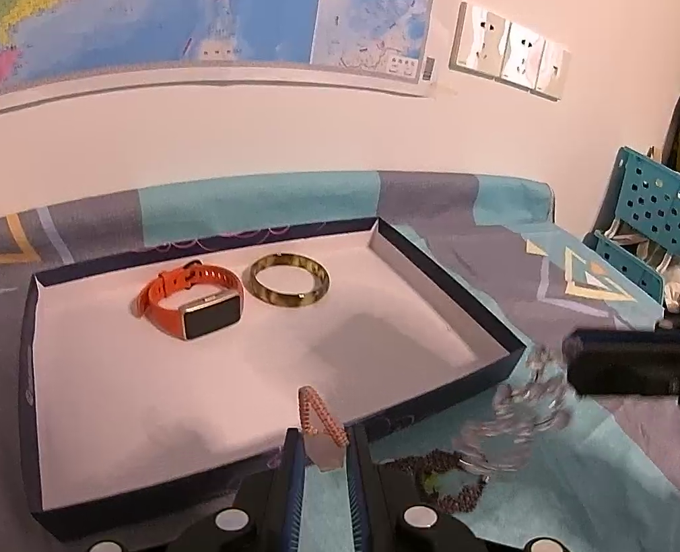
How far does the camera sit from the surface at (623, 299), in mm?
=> 422 mm.
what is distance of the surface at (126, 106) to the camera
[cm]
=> 29.5 cm.
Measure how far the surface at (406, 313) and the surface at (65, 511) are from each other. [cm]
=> 26.4 cm.
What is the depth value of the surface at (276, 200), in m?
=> 0.398 m.
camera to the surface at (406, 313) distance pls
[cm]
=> 31.7 cm.
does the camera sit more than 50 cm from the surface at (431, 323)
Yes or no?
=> No.
